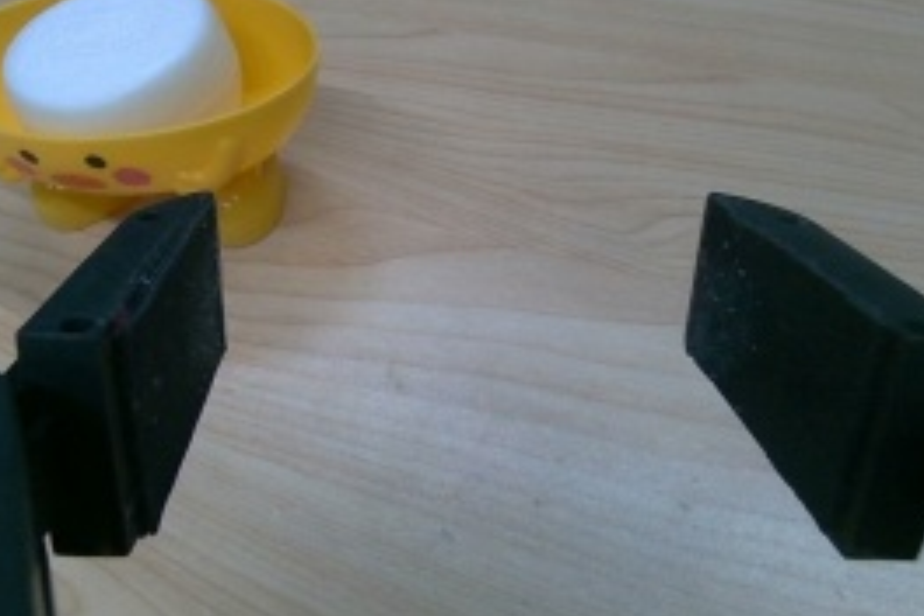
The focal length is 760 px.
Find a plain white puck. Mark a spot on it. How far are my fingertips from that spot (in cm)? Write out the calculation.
Where the fingertips would meet: pixel (454, 261), depth ≈ 11.2 cm
Plain white puck: pixel (120, 54), depth ≈ 21.0 cm
Ahead = object depth - fingertip depth = 21.0 - 11.2 = 9.8 cm
Right of the fingertips ≈ -8.4 cm
Down from the fingertips ≈ -5.1 cm
Straight-line distance = √(ahead² + right² + down²) = √(9.8² + (-8.4)² + (-5.1)²) = 13.9 cm
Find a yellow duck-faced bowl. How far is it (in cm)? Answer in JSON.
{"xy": [194, 159], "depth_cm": 20.4}
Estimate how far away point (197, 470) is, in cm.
19.4
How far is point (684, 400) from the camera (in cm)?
19.1
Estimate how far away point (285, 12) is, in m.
0.229
